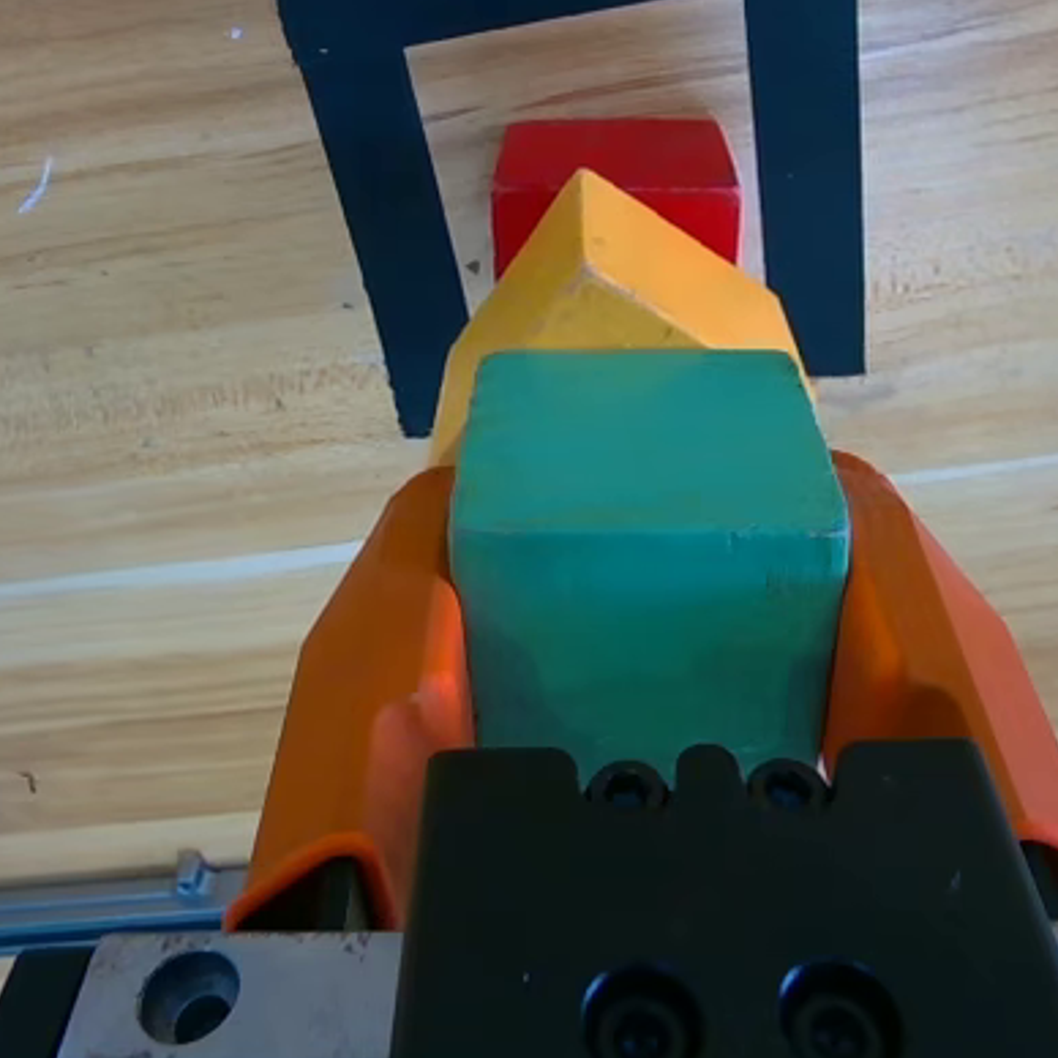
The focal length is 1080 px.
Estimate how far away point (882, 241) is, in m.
0.21
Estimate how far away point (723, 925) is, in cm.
6.7
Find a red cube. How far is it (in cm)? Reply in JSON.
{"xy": [663, 159], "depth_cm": 18.1}
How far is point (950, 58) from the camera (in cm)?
19.5
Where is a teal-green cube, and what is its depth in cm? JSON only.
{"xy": [653, 514], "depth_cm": 11.0}
